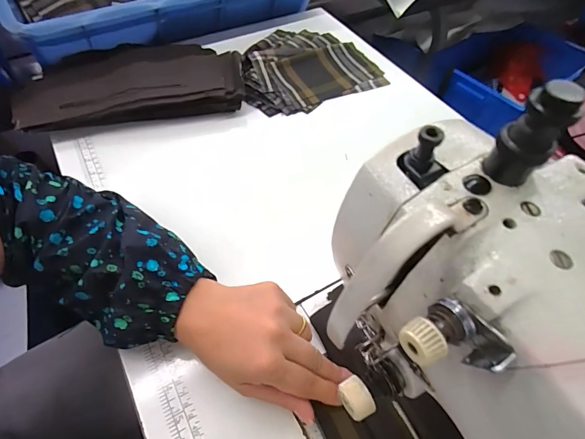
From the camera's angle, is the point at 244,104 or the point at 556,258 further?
the point at 244,104

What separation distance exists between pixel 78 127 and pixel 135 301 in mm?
310

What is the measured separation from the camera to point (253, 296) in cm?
28.0

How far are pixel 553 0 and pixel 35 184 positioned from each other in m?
1.87

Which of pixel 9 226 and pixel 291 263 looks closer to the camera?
pixel 9 226

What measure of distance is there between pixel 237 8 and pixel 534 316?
26.66 inches

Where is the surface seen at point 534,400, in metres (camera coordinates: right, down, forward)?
(0.079, 0.060, 0.112)

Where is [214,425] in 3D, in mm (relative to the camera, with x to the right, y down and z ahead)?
(-64, 169, 282)

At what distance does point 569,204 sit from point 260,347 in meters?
0.20

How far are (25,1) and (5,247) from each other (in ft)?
1.51

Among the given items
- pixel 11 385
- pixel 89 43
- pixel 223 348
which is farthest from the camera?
pixel 89 43

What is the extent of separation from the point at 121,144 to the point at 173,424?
0.35 m

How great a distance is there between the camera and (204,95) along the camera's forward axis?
0.49m

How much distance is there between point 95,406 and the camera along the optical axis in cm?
40.0

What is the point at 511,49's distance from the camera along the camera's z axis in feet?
3.96

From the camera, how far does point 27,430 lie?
0.39 meters

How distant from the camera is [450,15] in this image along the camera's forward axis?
1222 millimetres

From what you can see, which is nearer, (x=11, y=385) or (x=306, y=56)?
(x=11, y=385)

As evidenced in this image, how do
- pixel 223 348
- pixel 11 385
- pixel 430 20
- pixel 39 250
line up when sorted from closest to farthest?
pixel 223 348, pixel 39 250, pixel 11 385, pixel 430 20

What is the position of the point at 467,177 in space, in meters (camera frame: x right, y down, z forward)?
(0.073, -0.017, 0.144)

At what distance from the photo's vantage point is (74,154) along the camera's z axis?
46.2 cm

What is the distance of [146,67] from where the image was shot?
1.725 ft

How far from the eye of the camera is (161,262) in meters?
0.29
